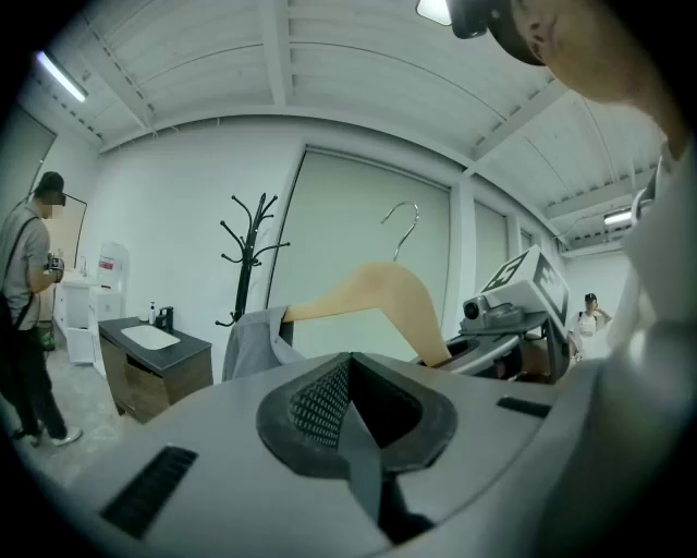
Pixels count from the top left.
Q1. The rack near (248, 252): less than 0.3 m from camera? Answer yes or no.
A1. no

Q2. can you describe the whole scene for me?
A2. it's a bright room with white walls and a white beamed ceiling, seen through a fisheye lens just above a grey gripper. a wooden hanger with grey fabric on it is in the middle, with a coat stand and a sink cabinet behind it. someone in a cap stands on the left, another person is far off on the right, and part of a person is close up at the top right.

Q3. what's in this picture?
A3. a fisheye view over a gripper in a white room, with a wooden hanger, a sink cabinet, a black coat stand and a few people around.

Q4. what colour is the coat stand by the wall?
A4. black

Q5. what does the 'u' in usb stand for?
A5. universal

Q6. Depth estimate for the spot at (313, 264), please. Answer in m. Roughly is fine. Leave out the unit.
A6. 1.3

